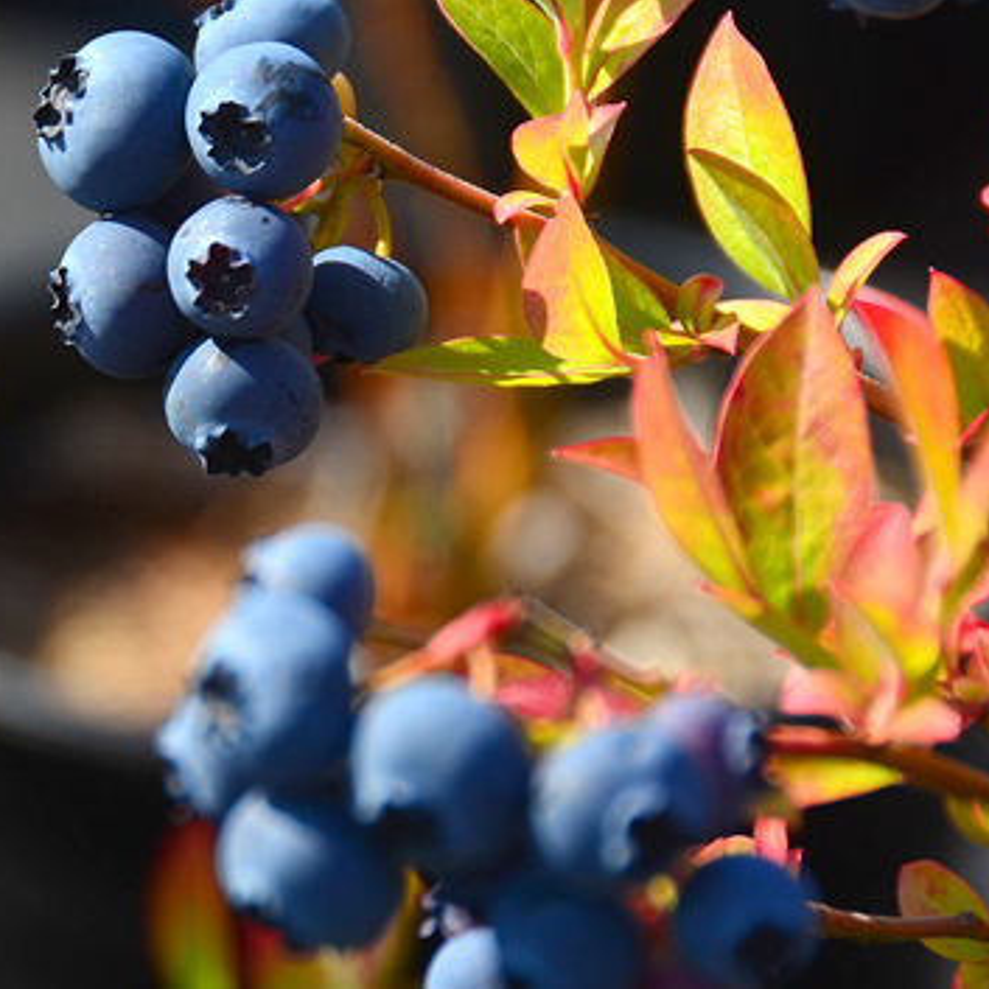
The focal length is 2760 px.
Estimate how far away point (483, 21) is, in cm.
26.6
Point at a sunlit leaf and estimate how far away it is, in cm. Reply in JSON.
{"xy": [797, 458], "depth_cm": 23.1}
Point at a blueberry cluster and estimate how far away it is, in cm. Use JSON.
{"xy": [225, 247], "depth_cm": 24.3}
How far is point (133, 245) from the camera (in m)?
0.254
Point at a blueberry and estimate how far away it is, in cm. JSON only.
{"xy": [264, 701], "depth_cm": 20.5}
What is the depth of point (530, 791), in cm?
20.4
